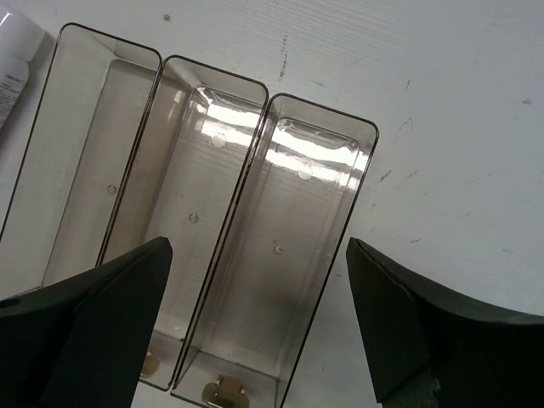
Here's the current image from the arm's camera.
Distance, please: fingertips to the bottle. Answer in a sentence. Answer: Distance is 28.6 cm.
